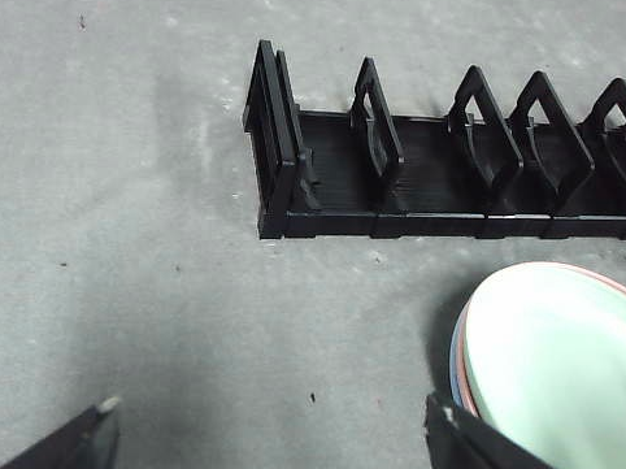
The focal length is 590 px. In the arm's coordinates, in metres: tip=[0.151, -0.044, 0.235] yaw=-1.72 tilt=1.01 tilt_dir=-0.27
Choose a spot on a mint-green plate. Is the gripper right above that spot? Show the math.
Mint-green plate: at (573, 359)
Spot straight below the gripper: below the picture
Gap right in the picture ~ 0.250 m
Gap up in the picture ~ 0.147 m
Picture right, in the arm's axes = (cos(yaw), sin(yaw)) = (cos(-1.72), sin(-1.72)) = (-0.149, -0.989)
Picture up, in the arm's axes = (-sin(yaw), cos(yaw)) = (0.989, -0.149)
Move = gap right * picture right + gap up * picture up = 0.250 * (-0.149, -0.989) + 0.147 * (0.989, -0.149) = (0.108, -0.269) m
Goal = tip + move = (0.151, -0.044) + (0.108, -0.269) = (0.259, -0.313) m
Distance to move = sqrt(0.108**2 + (-0.269)**2) = 0.290 m
Lined up (within 0.02 m)? 0.290 >= 0.02, so no
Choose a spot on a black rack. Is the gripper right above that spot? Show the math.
Black rack: at (365, 170)
Spot straight below the gripper: below the picture
Gap right in the picture ~ 0.109 m
Gap up in the picture ~ 0.290 m
Picture right, in the arm's axes = (cos(yaw), sin(yaw)) = (cos(-1.72), sin(-1.72)) = (-0.149, -0.989)
Picture up, in the arm's axes = (-sin(yaw), cos(yaw)) = (0.989, -0.149)
Move = gap right * picture right + gap up * picture up = 0.109 * (-0.149, -0.989) + 0.290 * (0.989, -0.149) = (0.271, -0.151) m
Goal = tip + move = (0.151, -0.044) + (0.271, -0.151) = (0.422, -0.195) m
Distance to move = sqrt(0.271**2 + (-0.151)**2) = 0.310 m
Lined up (within 0.02 m)? 0.310 >= 0.02, so no
